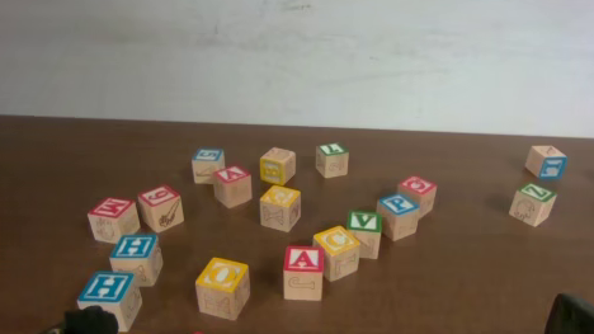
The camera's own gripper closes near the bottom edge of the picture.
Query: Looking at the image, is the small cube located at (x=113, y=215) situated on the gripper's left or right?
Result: left
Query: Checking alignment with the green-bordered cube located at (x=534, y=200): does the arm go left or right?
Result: right
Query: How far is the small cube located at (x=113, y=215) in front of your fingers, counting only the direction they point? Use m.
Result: 0.242
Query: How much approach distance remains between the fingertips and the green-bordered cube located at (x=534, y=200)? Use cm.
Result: 29.3
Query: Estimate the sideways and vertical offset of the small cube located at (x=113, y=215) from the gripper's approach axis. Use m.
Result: left: 0.182, down: 0.114
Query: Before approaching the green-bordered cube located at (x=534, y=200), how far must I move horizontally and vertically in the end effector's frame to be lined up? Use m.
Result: right: 0.217, down: 0.126
